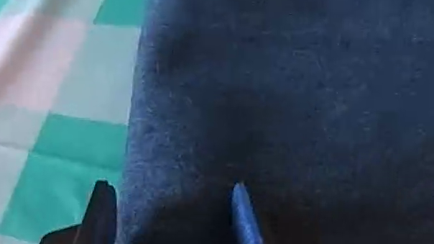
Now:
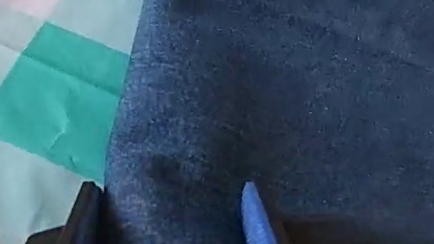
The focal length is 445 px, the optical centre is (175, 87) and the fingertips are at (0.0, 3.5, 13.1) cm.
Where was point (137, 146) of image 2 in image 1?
[138, 227]
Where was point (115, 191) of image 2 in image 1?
out of view
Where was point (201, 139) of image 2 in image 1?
[201, 203]
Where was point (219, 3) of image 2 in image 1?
[209, 48]
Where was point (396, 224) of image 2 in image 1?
out of view
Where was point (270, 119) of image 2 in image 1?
[280, 160]
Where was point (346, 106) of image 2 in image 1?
[370, 118]
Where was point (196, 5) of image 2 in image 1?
[184, 58]
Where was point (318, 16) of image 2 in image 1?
[323, 26]
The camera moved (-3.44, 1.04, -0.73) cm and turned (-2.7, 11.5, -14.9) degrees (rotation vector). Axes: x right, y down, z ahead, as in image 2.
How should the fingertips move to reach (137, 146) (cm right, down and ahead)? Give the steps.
Match in image 1: (138, 227)
Lens distortion: small
Without the rotation = (138, 227) rotated by (2.7, -11.5, 14.9) degrees = (14, 184)
Shift in x = 14 - 137 = -123 px
Pixels from centre = 14 - 175 = -161 px
Depth = (focal length * move right - pixels from centre * move ahead) / shift = (445 * (-3.44) - (-161) * (-0.73)) / (-123) = (-1530.8 - 117.53) / (-123) = -1648.33 / (-123) = 13.4 cm
Right of the camera = (x - centre x) * depth / focal length = (137 - 175) * 13.4 / 445 = -1.1 cm
Down from the camera = (y - centre y) * depth / focal length = (146 - 87) * 13.4 / 445 = 1.8 cm
From the fingertips = (right, down, depth) - fingertips = (-1.1, 1.8, 13.4) - (0.0, 3.5, 13.1) = (-1.1, -1.7, 0.3) cm
Between the fingers? maybe
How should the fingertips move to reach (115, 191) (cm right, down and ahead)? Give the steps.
Match in image 1: out of view, so can't triangulate
Depth: about 12.1 cm
Right of the camera = (x - centre x) * depth / focal length = (115 - 175) * 12.1 / 445 = -1.6 cm
Down from the camera = (y - centre y) * depth / focal length = (191 - 87) * 12.1 / 445 = 2.8 cm
From the fingertips = (right, down, depth) - fingertips = (-1.6, 2.8, 12.1) - (0.0, 3.5, 13.1) = (-1.6, -0.7, -1.0) cm
Between the fingers? yes
